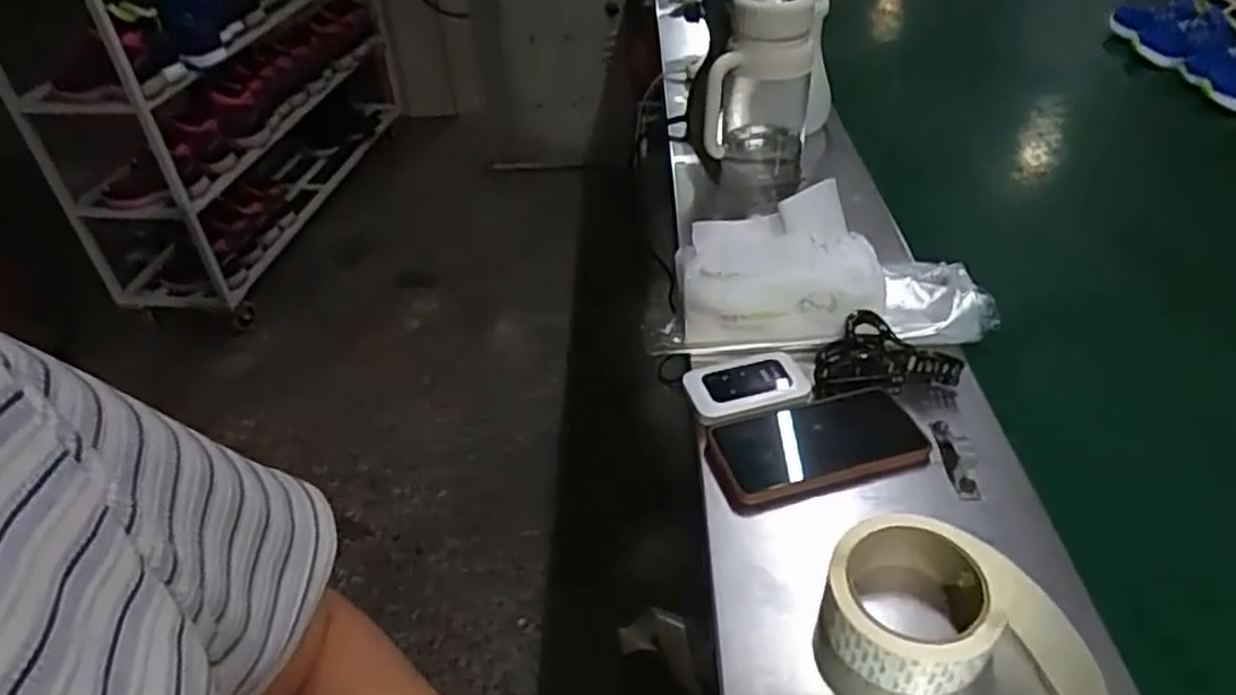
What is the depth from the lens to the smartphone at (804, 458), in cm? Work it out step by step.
Opposite edges: (712, 472), (912, 419)
Real span across the view ≈ 16.0 cm
Span in pixels = √((912 - 712)² + (472 - 419)²) = 207 px
Focal length ≈ 790 px
Depth = focal length × real span / span in pixels = 790 × 16.0 / 207 = 61.1 cm
